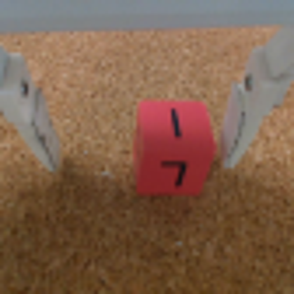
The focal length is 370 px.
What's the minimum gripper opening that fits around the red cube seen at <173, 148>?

The red cube seen at <173, 148> measures 0.037 m across.

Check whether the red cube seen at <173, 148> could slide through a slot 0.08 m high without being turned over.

Yes.

